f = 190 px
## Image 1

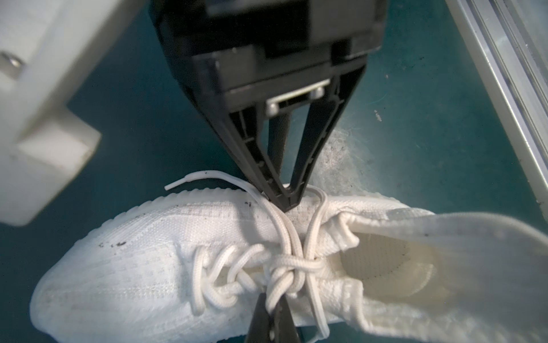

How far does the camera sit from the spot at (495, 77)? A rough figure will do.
20 cm
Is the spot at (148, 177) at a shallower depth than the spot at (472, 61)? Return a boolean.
True
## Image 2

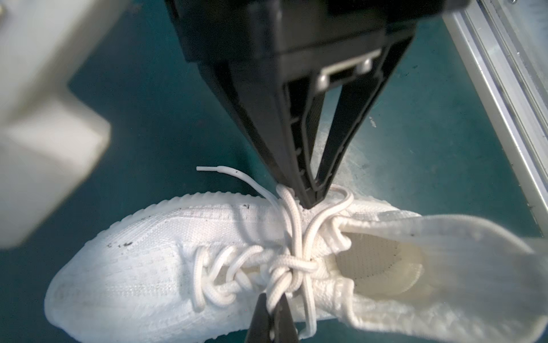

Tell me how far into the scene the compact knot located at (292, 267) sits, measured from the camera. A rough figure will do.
10 cm
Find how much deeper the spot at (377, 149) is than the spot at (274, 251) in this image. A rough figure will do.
7 cm
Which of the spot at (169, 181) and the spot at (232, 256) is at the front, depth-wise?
The spot at (232, 256)
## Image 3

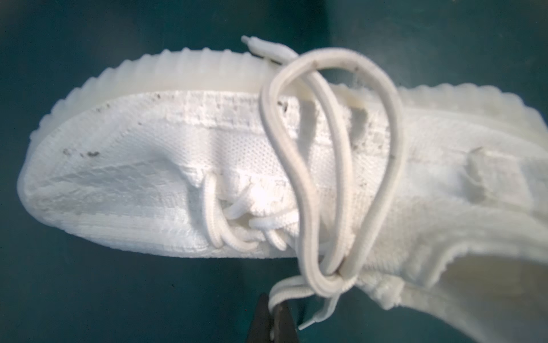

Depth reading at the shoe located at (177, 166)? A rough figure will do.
7 cm
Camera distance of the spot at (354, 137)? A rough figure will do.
7 cm
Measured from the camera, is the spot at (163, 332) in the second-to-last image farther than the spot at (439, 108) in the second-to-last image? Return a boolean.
False
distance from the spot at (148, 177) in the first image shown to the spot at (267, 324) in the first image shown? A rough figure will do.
14 cm
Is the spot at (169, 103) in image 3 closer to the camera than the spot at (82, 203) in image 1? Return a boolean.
True
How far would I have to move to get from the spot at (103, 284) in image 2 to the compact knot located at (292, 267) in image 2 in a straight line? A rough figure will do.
11 cm
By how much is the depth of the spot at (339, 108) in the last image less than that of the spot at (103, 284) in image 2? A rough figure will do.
4 cm
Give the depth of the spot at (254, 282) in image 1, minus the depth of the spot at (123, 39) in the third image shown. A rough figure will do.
-4 cm
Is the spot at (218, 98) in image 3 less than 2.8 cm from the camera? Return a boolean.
False
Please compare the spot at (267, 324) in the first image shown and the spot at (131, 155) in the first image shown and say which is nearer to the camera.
The spot at (267, 324) in the first image shown
